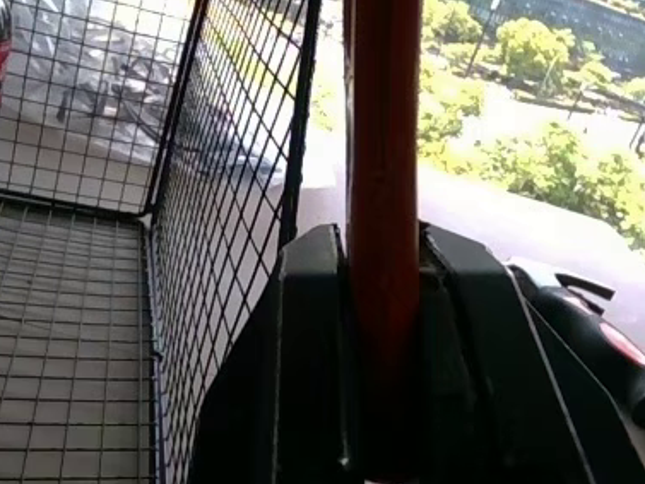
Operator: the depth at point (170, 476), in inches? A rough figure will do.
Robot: Along the camera's viewing axis, point (170, 476) is 10 in out.
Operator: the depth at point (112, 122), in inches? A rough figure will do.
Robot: Along the camera's viewing axis, point (112, 122) is 18 in out.
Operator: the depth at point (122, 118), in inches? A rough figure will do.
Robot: Along the camera's viewing axis, point (122, 118) is 18 in out.
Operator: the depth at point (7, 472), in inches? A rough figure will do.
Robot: Along the camera's viewing axis, point (7, 472) is 9 in out.
